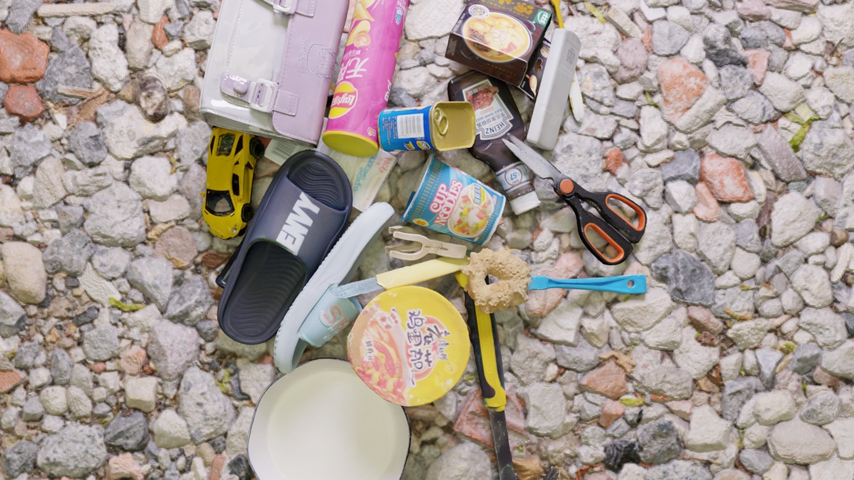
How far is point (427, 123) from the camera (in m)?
0.726
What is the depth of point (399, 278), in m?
0.739
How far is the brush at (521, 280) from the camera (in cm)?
78.1
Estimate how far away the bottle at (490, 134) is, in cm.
79.9
